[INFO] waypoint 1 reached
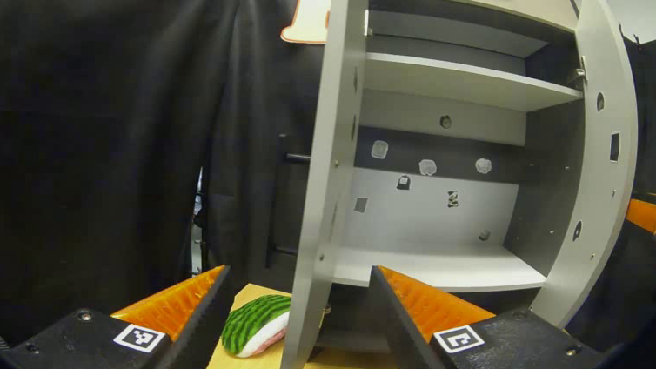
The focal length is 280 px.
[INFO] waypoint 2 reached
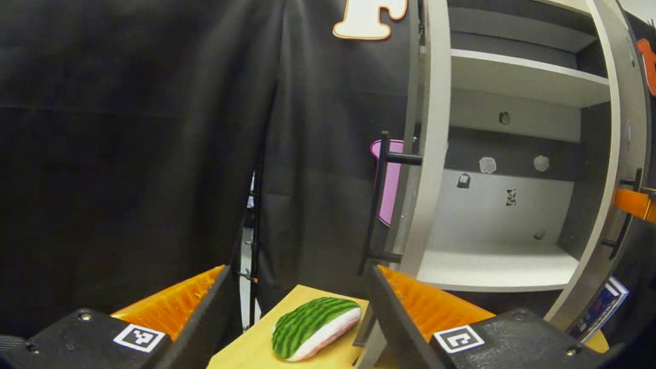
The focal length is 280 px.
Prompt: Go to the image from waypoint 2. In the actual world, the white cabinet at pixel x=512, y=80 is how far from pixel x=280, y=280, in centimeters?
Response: 90.0

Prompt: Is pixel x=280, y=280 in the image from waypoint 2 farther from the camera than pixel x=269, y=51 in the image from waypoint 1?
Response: yes

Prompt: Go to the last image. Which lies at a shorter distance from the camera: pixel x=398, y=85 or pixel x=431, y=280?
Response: pixel x=431, y=280

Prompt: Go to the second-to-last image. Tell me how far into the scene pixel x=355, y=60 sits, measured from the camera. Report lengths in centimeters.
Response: 24.5

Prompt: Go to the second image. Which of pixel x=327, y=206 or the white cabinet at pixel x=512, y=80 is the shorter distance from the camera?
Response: white cabinet at pixel x=512, y=80

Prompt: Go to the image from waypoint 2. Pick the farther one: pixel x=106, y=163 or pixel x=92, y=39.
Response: pixel x=106, y=163

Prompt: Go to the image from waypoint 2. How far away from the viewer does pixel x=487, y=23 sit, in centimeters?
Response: 46.7

